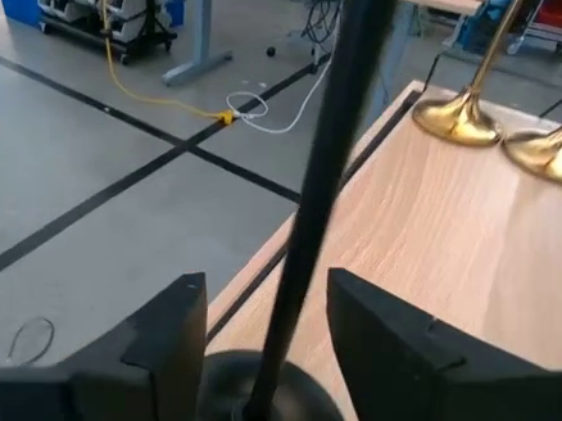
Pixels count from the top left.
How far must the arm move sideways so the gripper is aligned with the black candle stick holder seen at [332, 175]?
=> Right: 0.4 cm
